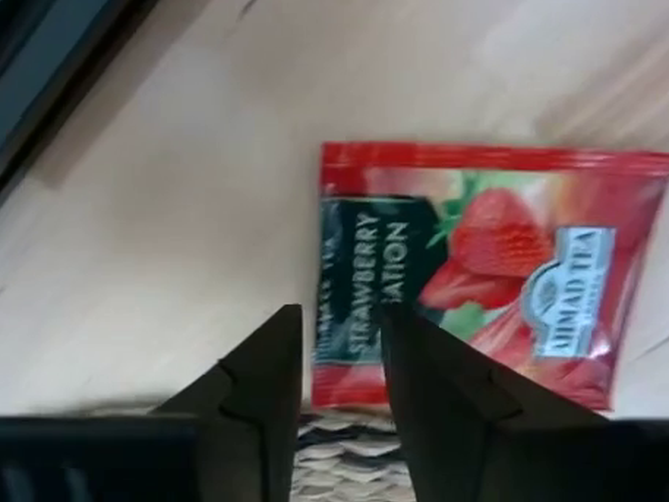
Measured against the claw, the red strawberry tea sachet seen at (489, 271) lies right.
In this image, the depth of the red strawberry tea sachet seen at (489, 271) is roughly eleven centimetres.
